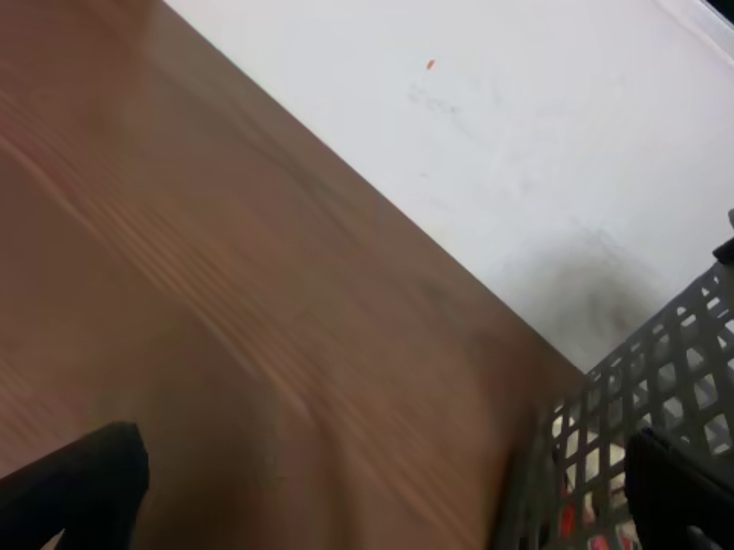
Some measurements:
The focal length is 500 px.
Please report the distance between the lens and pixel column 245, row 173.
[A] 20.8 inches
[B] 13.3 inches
A
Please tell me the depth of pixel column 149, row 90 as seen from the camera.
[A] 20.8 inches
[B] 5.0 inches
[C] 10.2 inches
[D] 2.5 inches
A
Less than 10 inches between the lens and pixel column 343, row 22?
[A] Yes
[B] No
B
